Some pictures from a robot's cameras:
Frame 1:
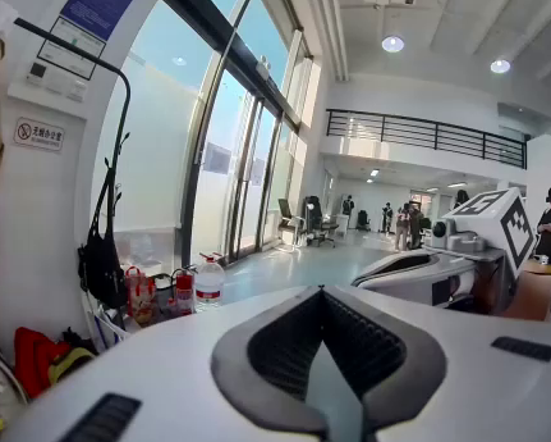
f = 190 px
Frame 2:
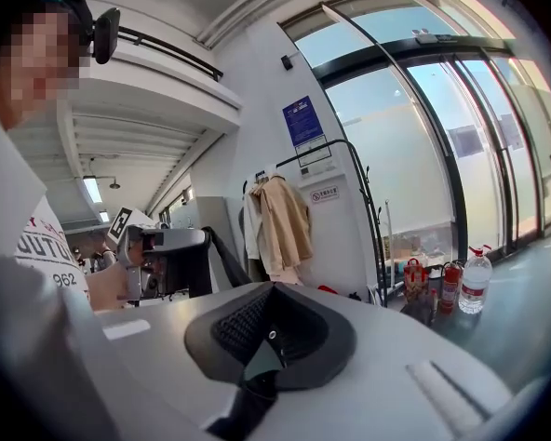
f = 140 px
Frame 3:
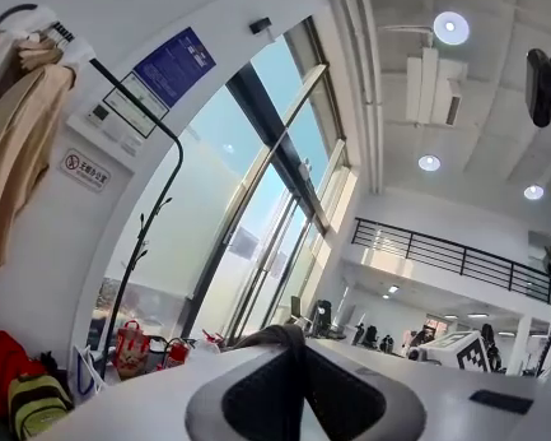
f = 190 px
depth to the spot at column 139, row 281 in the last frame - 4.3 feet.
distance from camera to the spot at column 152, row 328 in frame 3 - 4.8 feet.
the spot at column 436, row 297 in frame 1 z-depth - 0.4 feet.
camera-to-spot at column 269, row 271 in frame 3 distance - 8.8 feet.
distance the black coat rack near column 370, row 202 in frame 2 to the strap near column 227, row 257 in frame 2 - 3.1 feet.
